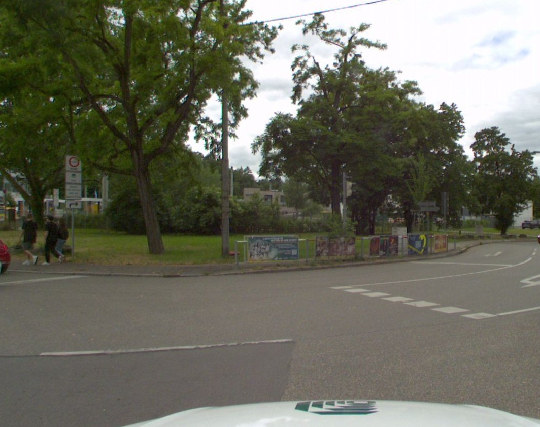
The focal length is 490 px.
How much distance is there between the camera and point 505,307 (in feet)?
26.7

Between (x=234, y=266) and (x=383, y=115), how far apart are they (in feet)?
34.4

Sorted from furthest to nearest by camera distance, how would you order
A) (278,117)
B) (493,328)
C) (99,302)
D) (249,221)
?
(249,221) → (278,117) → (99,302) → (493,328)

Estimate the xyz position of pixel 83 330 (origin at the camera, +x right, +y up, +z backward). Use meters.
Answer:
(-2.54, -1.62, -7.28)

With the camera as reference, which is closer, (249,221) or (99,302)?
(99,302)

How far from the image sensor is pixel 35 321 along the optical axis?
26.2 feet

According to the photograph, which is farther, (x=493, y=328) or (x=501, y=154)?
(x=501, y=154)

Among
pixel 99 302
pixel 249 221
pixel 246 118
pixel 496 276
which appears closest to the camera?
pixel 99 302

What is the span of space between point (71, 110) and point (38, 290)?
12926 millimetres

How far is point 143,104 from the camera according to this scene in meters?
18.1

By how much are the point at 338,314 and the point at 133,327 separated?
10.3 ft

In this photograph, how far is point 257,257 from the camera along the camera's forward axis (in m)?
17.3

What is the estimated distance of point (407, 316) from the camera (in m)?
7.68

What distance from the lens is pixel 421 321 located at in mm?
7208

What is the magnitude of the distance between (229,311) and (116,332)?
6.20ft

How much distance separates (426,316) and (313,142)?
1713cm

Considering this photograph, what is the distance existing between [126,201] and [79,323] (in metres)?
34.0

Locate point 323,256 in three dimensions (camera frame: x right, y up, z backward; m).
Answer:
(2.07, -1.57, -18.21)

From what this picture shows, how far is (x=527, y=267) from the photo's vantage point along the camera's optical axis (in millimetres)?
15460

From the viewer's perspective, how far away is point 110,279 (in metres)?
14.8

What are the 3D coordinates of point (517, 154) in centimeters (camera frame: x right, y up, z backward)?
(2615, 611, -4886)

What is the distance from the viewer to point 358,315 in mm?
7784

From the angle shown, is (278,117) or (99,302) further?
(278,117)
